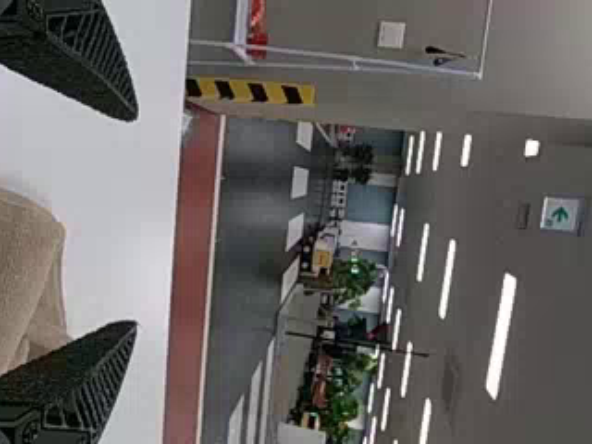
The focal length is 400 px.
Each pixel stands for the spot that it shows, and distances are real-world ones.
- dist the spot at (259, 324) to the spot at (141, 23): 17.6 ft
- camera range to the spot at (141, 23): 1.6 ft
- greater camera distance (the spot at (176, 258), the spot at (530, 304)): the spot at (530, 304)
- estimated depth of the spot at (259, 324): 18.3 ft
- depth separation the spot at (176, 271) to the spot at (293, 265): 17.9 ft
